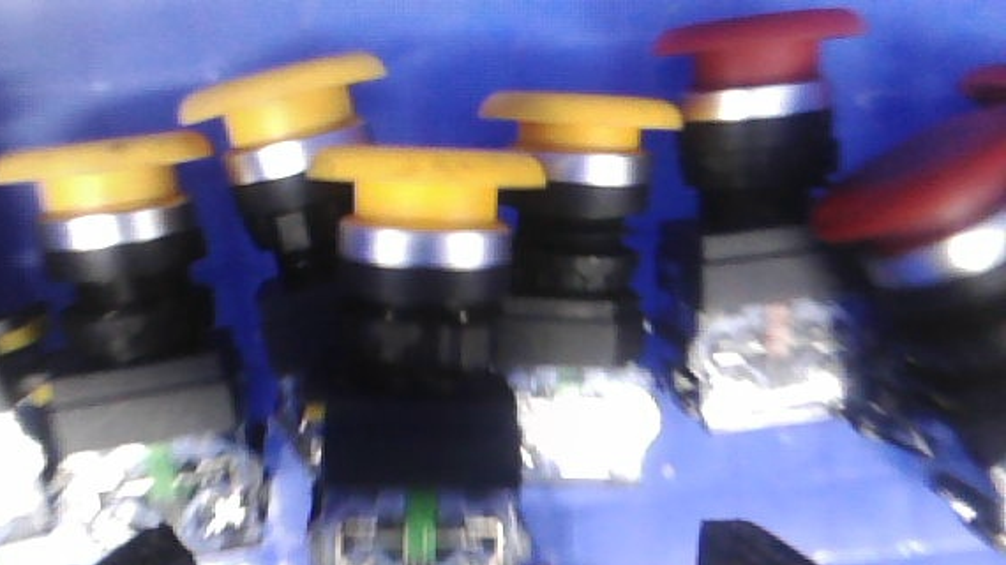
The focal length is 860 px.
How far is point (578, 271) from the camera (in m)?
0.164
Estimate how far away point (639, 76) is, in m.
0.189
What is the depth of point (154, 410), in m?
0.162
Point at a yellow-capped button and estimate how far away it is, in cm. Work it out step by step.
Pixel: (290, 101)
Edge pixels: (275, 68), (293, 138)
Apparent span = √((293 − 275)² + (138 − 68)²) = 72 px
Physical span ≈ 1.2 cm
Depth = focal length × physical span ÷ apparent span = 860 × 1.2 ÷ 72 = 14.3 cm
